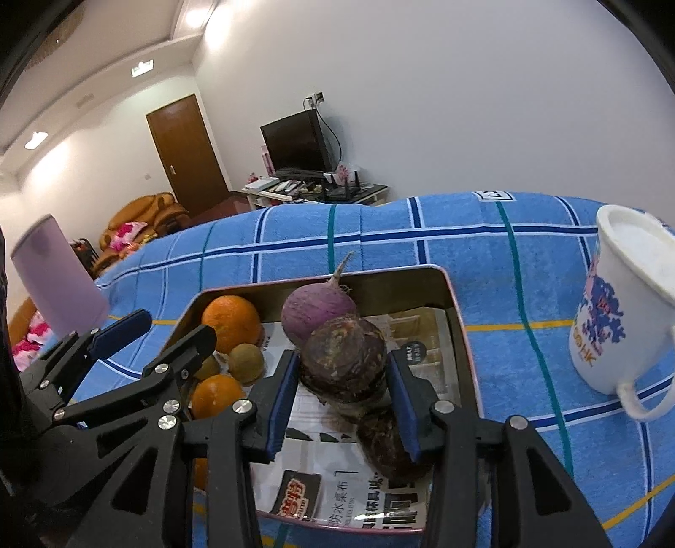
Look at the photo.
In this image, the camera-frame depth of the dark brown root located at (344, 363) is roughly 10.1cm.
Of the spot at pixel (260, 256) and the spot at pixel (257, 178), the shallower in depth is the spot at pixel (260, 256).
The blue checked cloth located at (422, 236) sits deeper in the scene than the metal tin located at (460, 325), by 7.5cm.
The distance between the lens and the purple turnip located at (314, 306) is 15.2cm.
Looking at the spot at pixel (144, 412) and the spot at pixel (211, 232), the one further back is the spot at pixel (211, 232).
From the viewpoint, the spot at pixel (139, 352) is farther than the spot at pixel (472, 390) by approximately 13.3cm.
